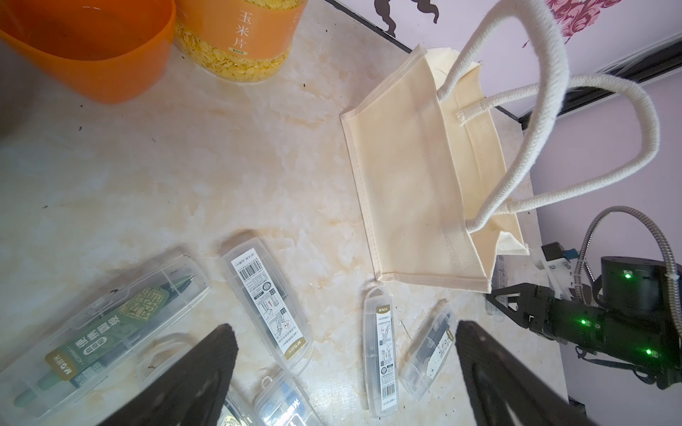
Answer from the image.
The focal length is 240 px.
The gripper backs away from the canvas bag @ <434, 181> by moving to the left.
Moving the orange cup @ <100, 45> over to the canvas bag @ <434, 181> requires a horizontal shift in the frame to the right.
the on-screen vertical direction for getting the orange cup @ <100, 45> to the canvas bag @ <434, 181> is down
